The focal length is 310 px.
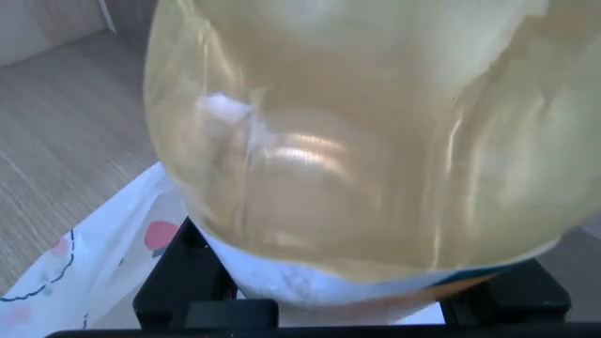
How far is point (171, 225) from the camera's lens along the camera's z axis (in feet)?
0.778

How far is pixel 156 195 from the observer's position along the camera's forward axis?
23.9 cm

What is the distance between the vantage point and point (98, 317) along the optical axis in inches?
7.71
